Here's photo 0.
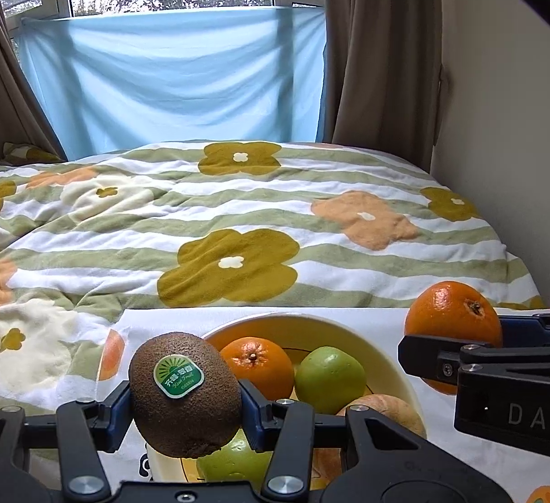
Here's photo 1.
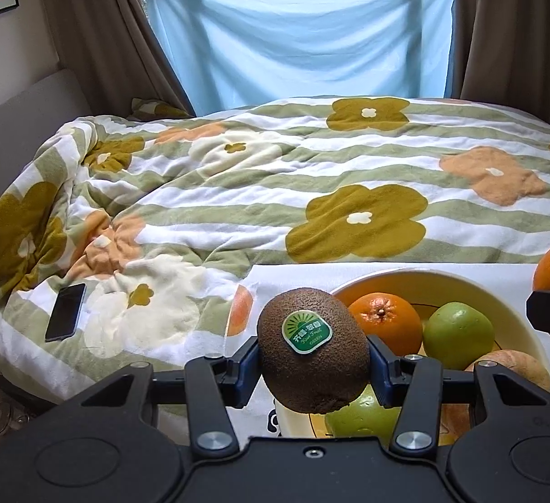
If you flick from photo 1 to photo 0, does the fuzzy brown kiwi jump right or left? Left.
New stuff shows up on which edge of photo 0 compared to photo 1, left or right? Right.
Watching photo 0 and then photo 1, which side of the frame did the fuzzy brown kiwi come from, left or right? Left.
